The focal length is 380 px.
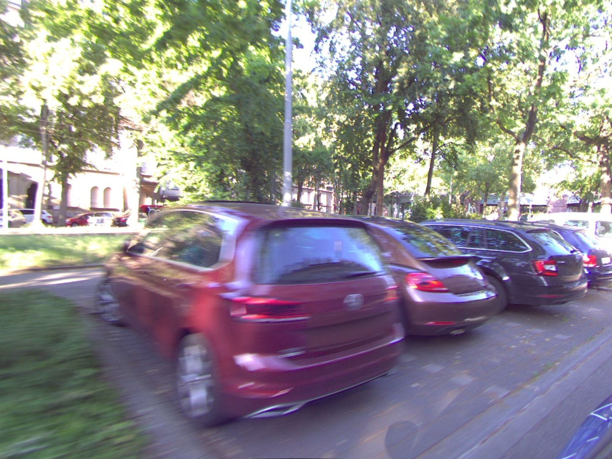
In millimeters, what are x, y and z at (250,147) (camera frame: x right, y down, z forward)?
(-1958, -2771, 13302)

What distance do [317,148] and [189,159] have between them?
10367 millimetres

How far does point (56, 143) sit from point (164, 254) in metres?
28.7

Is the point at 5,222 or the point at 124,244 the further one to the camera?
the point at 5,222

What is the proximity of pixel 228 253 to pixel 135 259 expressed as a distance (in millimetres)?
1751

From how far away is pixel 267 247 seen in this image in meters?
2.51

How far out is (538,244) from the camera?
5.84 meters

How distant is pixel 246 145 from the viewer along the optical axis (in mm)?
13026

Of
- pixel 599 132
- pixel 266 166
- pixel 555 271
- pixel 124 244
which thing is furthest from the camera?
pixel 599 132

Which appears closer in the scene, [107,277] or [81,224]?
[107,277]

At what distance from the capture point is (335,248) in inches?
108

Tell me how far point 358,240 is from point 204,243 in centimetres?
120

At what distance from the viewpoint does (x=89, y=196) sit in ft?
124

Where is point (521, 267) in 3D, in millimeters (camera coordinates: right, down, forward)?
(3287, 558, 5882)

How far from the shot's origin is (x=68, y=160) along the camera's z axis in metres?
27.8

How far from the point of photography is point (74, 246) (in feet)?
29.4

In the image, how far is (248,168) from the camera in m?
14.6

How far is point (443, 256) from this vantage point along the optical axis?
4.39 metres

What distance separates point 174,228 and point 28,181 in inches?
1507

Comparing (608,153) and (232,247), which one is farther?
(608,153)

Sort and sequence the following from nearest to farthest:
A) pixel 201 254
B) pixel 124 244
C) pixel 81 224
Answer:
pixel 201 254, pixel 124 244, pixel 81 224

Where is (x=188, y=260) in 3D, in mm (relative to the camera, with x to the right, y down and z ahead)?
(-971, 246, 3112)

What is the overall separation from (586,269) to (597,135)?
17597 mm
